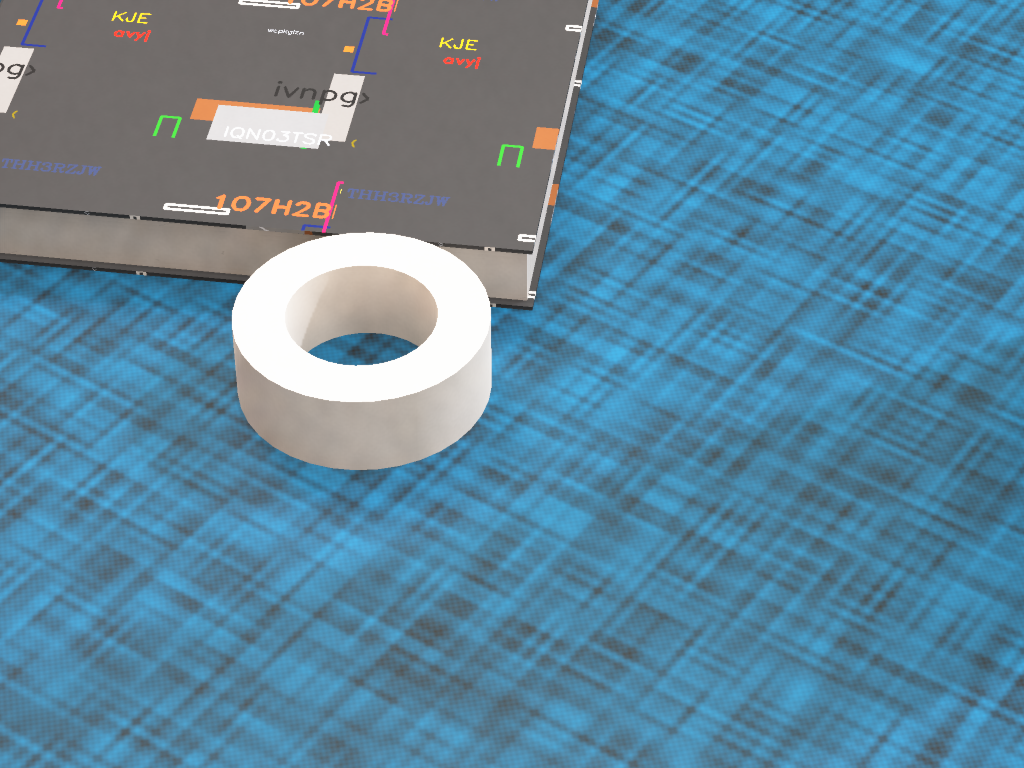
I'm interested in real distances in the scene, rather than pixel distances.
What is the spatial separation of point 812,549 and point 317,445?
0.10 meters

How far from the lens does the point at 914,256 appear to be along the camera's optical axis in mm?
679

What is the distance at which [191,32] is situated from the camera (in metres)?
0.71

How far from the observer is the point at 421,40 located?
71.2 centimetres

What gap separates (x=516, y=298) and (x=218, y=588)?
10.5 cm

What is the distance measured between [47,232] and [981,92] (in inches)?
8.76

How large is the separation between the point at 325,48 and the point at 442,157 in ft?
0.16

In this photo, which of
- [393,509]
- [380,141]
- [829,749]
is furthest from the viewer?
[380,141]

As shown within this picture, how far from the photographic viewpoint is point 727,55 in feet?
2.41

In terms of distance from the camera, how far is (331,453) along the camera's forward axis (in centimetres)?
62.7

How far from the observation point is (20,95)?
27.44 inches

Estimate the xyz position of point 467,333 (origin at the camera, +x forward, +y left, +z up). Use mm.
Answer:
(632, 9, 10)

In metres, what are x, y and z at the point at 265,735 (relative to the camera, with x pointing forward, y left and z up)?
(0.576, 0.046, -0.066)

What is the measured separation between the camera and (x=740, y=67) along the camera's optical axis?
732 millimetres

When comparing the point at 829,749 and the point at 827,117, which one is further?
the point at 827,117

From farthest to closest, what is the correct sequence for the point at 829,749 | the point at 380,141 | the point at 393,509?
the point at 380,141 → the point at 393,509 → the point at 829,749

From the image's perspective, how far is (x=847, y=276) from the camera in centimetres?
67.4

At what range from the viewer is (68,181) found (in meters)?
0.67

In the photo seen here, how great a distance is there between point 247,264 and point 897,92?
164 mm

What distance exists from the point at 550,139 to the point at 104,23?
114 mm

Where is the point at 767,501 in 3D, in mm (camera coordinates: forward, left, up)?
(622, -52, -24)

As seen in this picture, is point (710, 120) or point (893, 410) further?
point (710, 120)

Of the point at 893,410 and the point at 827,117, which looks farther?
the point at 827,117
